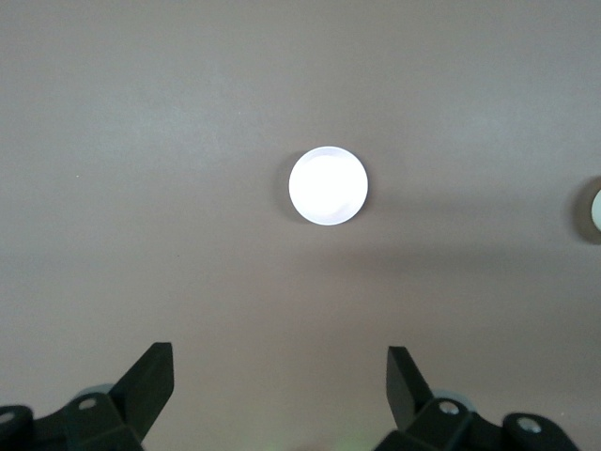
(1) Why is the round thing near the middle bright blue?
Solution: The round thing near the middle is actually white, not blue.
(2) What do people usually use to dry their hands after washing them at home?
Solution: A towel.
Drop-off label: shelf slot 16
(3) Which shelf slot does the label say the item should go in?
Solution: The label says it should go in shelf slot 16.
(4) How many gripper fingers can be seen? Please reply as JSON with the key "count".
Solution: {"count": 2}
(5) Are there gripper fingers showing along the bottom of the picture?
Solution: Yes, there are.
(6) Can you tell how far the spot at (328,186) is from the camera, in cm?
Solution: approx. 59.4 cm
